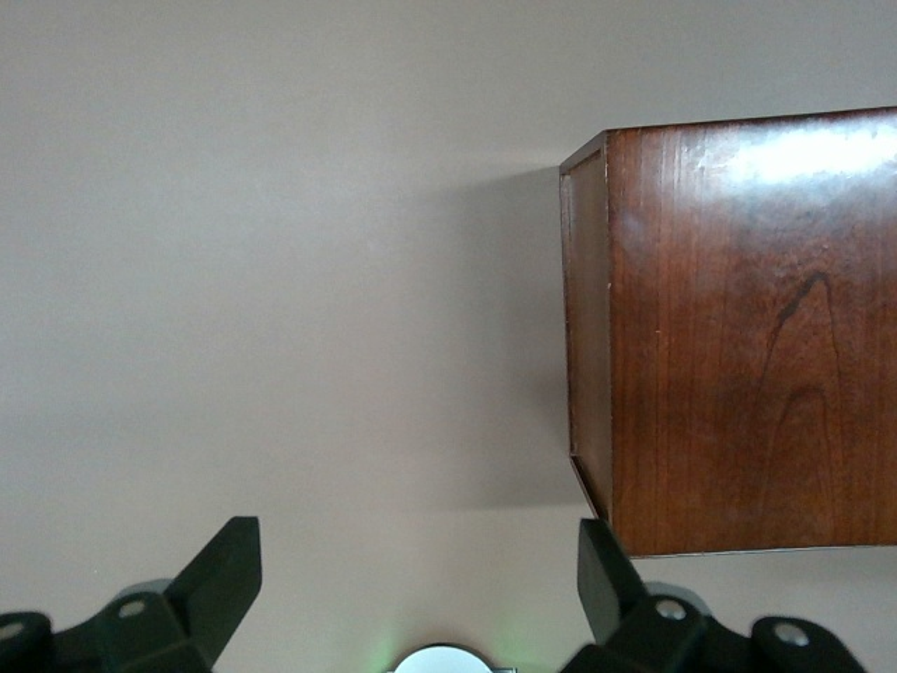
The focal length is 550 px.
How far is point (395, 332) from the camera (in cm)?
63.7
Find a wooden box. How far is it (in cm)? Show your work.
Pixel: (730, 246)
Edges: (727, 122), (743, 548)
Size in the image = √((743 − 727)² + (548 − 122)²) = 426 px
Physical size ≈ 33.7 cm
Depth = focal length × physical size / size in the image = 550 × 33.7 / 426 = 43.5 cm
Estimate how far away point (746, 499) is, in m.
0.439
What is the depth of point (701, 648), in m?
0.099
